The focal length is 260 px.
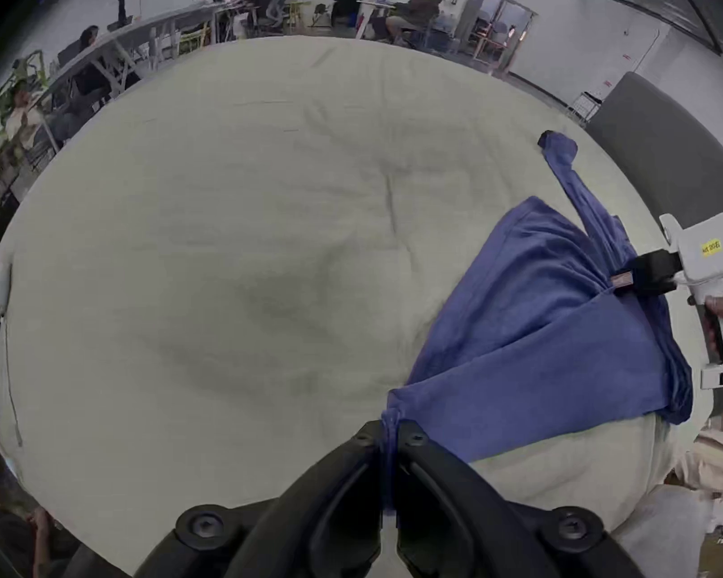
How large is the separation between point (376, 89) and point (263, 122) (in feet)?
0.766

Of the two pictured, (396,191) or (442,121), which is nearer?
(396,191)

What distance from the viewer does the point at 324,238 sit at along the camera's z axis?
20.3 centimetres

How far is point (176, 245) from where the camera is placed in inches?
7.24

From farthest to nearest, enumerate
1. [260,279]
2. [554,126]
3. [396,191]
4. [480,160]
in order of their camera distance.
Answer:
[554,126]
[480,160]
[396,191]
[260,279]

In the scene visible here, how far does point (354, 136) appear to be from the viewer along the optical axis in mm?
283

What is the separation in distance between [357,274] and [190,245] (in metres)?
0.144

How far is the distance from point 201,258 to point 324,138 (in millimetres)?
196

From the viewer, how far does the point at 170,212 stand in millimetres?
199

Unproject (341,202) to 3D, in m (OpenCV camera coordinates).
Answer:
(-0.019, -0.079, 0.225)

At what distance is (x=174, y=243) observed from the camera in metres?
0.185

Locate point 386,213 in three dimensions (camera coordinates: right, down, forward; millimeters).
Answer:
(22, -69, 226)

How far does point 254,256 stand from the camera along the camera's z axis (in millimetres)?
188

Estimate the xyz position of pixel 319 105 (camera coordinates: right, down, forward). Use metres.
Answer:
(-0.068, -0.274, 0.320)

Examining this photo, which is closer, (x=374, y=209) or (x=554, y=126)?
(x=374, y=209)

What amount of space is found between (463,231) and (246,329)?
20.8 centimetres

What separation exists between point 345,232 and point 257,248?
7.2cm

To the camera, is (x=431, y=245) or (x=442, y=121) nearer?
(x=431, y=245)

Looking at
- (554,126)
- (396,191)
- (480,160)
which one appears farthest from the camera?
(554,126)

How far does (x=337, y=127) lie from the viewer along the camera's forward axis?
290mm

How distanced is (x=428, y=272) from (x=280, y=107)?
0.328 m

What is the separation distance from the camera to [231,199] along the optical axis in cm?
21.2

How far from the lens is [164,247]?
0.181 m
